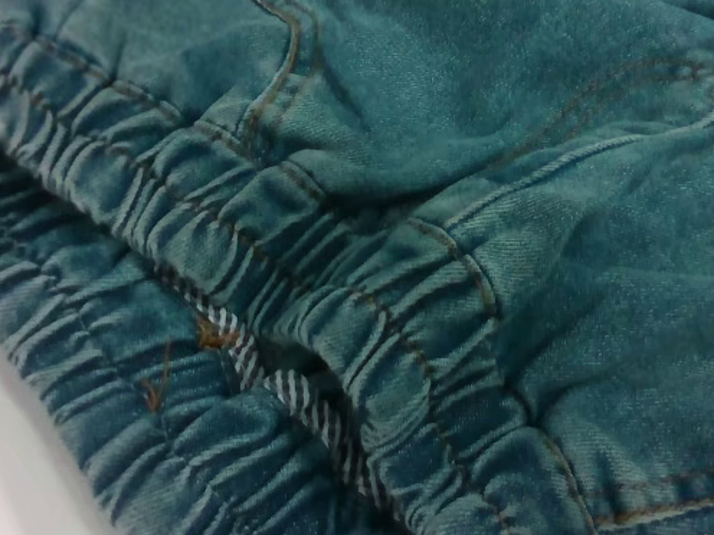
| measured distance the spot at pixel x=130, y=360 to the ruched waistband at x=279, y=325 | 0.035 m. |
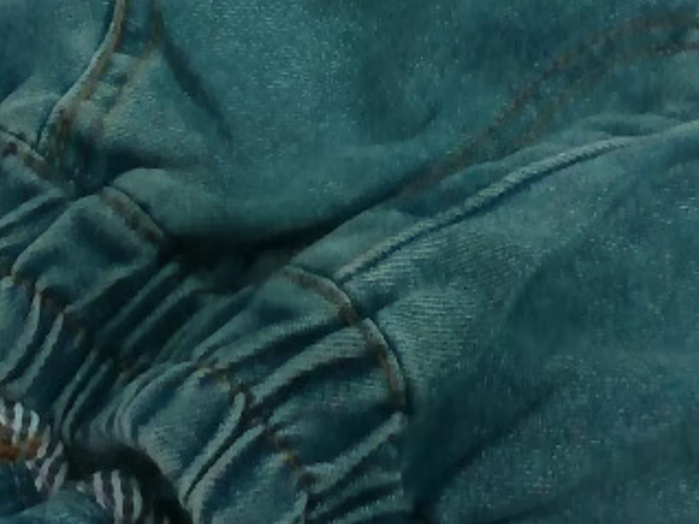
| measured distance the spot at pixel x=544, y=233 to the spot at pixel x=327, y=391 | 0.055 m. |
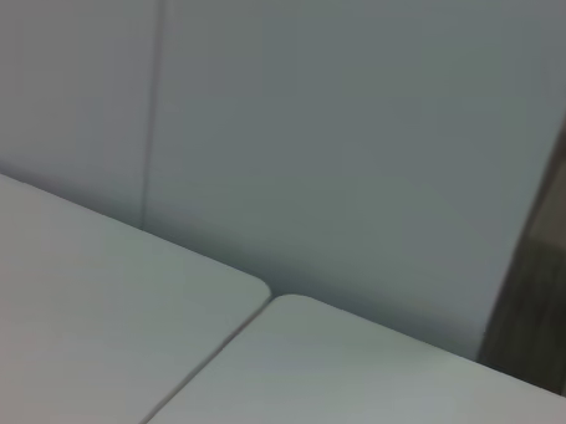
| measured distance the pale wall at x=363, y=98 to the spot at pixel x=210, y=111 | 0.165 m. |
